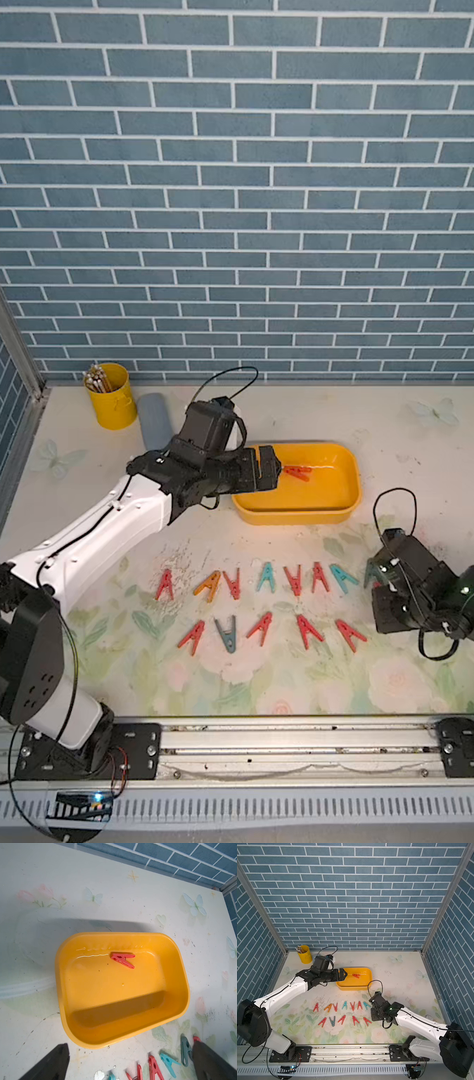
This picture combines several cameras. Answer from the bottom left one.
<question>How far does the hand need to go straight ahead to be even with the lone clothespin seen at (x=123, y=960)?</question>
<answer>20.4 cm</answer>
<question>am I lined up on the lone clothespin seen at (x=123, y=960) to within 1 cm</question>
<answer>no</answer>
